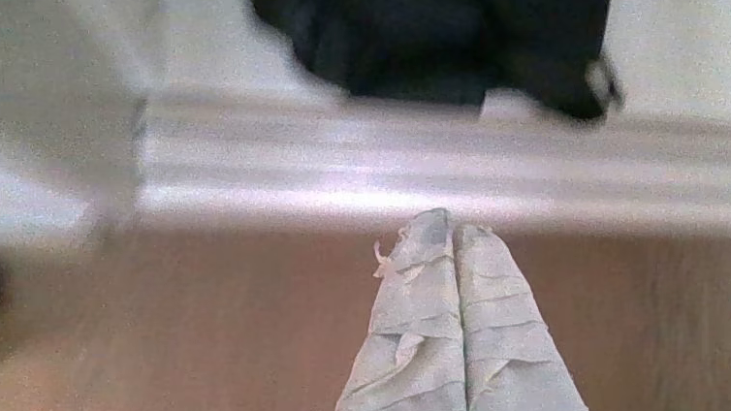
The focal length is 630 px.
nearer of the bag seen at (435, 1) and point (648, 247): The bag seen at (435, 1).
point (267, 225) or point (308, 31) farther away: Point (267, 225).
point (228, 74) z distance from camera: 572 millimeters.
